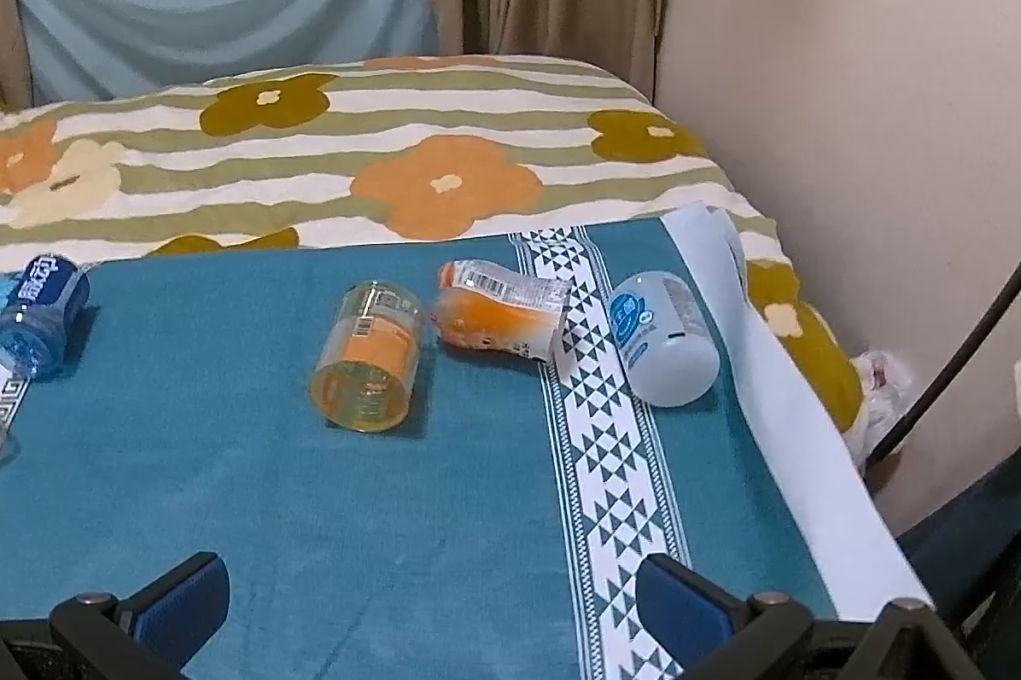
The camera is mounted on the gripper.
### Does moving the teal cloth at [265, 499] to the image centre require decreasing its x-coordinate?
No

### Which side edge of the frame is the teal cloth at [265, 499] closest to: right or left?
Left

